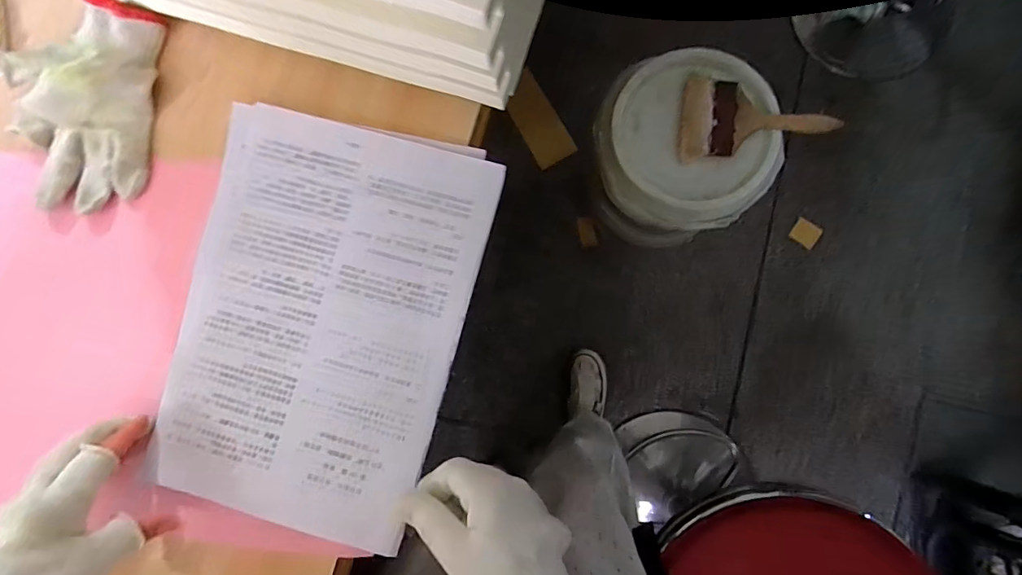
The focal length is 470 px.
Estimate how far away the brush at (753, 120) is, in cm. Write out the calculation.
Opposite edges: (684, 85), (843, 125)
True span parallel to the image plane ≈ 23.9 cm
Apparent span = √((843 - 684)² + (125 - 85)²) = 164 px
Distance from the camera = focal length · true span / apparent span = 470 · 23.9 / 164 = 68.5 cm
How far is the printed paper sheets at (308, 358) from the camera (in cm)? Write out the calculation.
Opposite edges: (371, 129), (262, 519)
True span parallel to the image plane ≈ 30.5 cm
Apparent span = √((371 - 262)² + (519 - 129)²) = 405 px
Distance from the camera = focal length · true span / apparent span = 470 · 30.5 / 405 = 35.4 cm
